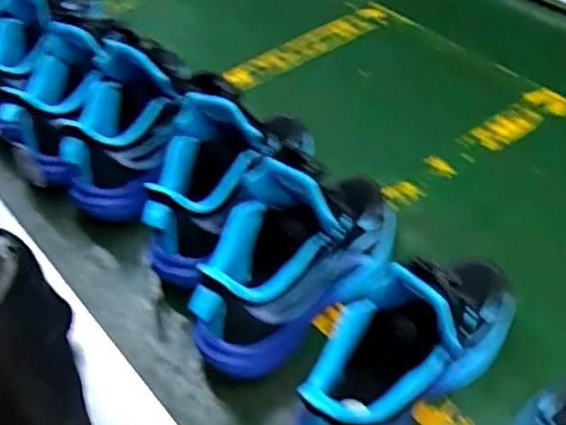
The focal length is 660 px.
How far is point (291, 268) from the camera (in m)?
0.526
